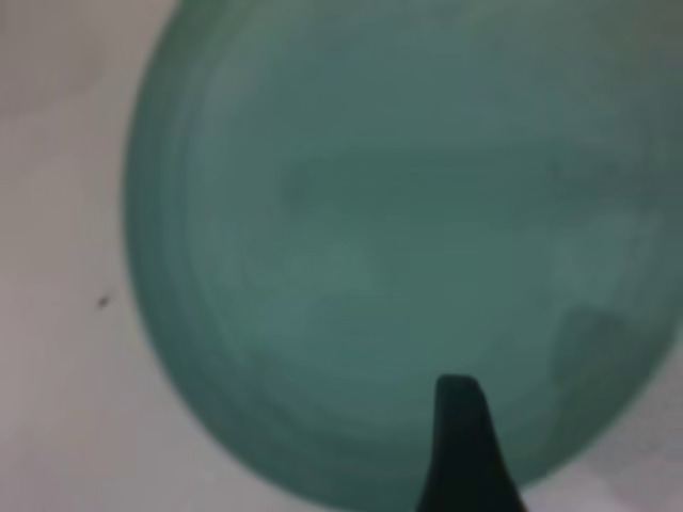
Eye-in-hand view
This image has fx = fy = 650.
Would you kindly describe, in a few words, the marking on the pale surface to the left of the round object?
A small dark speck
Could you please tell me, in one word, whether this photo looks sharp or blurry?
Blurry
If I'm looking through this camera, how far away is the green plate at (395, 245) (metres)? Round it. Just the number.
0.22
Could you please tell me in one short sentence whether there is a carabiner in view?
No, there is no carabiner in view.
